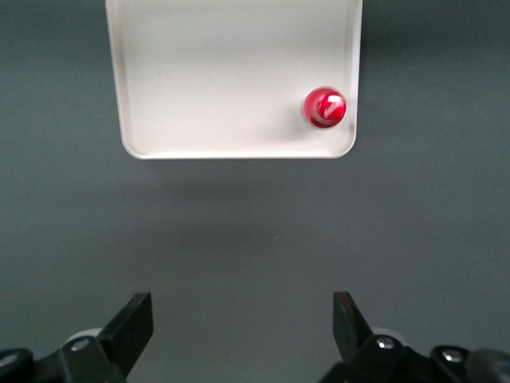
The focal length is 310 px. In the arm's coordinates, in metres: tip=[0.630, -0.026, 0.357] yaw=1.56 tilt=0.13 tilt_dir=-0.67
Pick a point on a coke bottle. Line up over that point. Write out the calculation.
Coke bottle: at (325, 107)
Spot straight below the gripper: (270, 173)
Error right in the picture ≈ 0.064 m
Error up in the picture ≈ 0.098 m
Picture right, in the arm's axes = (cos(yaw), sin(yaw)) = (cos(1.56), sin(1.56)) = (0.011, 1.000)
Picture up, in the arm's axes = (-sin(yaw), cos(yaw)) = (-1.000, 0.011)
Move = error right · picture right + error up · picture up = 0.064 · (0.011, 1.000) + 0.098 · (-1.000, 0.011) = (-0.097, 0.065) m
Goal = tip + move = (0.630, -0.026) + (-0.097, 0.065) = (0.533, 0.039) m
Distance to move = √((-0.097)² + 0.065²) = 0.117 m
Lined up before the move (within 0.02 m)? 0.117 ≥ 0.02, so no
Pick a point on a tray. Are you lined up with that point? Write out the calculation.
Tray: at (136, 148)
Spot straight below the gripper: (270, 173)
Error right in the picture ≈ -0.226 m
Error up in the picture ≈ 0.047 m
Picture right, in the arm's axes = (cos(yaw), sin(yaw)) = (cos(1.56), sin(1.56)) = (0.011, 1.000)
Picture up, in the arm's axes = (-sin(yaw), cos(yaw)) = (-1.000, 0.011)
Move = error right · picture right + error up · picture up = -0.226 · (0.011, 1.000) + 0.047 · (-1.000, 0.011) = (-0.049, -0.225) m
Goal = tip + move = (0.630, -0.026) + (-0.049, -0.225) = (0.581, -0.251) m
Distance to move = √((-0.049)² + (-0.225)²) = 0.230 m
Lined up (within 0.02 m)? 0.230 ≥ 0.02, so no
